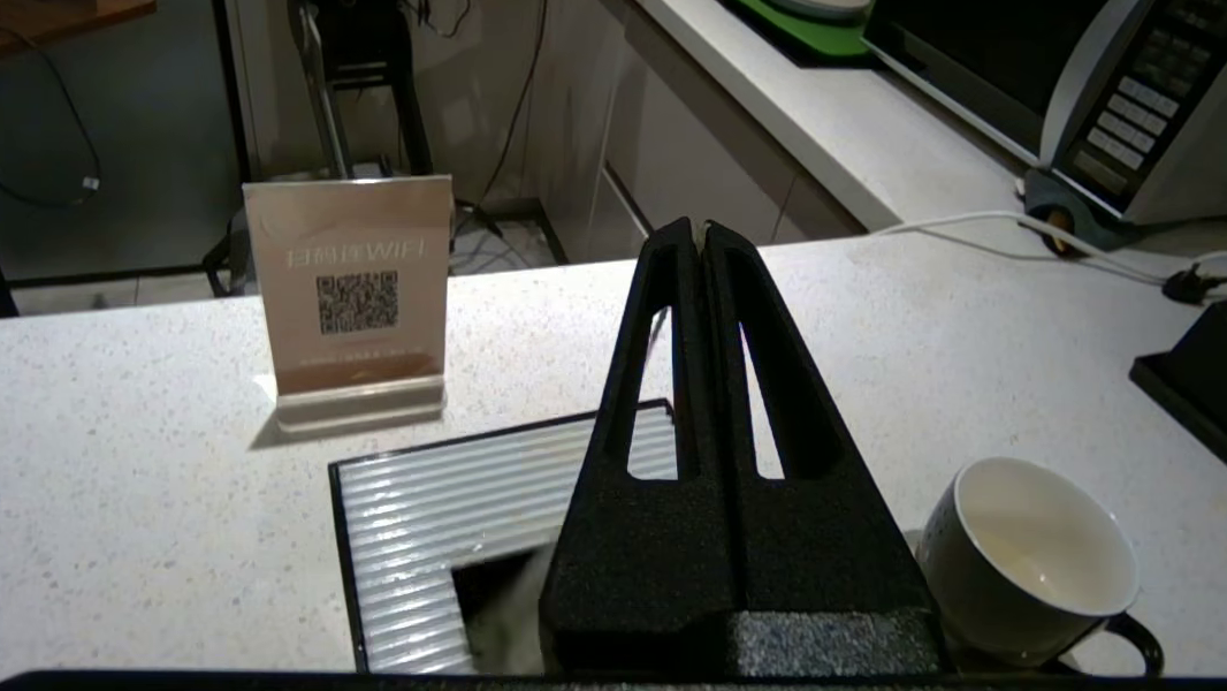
Prompt: To pick up the square code at (351, 293), how wide is it across?
Response: 44 millimeters.

Prompt: How far off is the square code at (351, 293) from whoever took this picture?
Response: 425 millimeters.

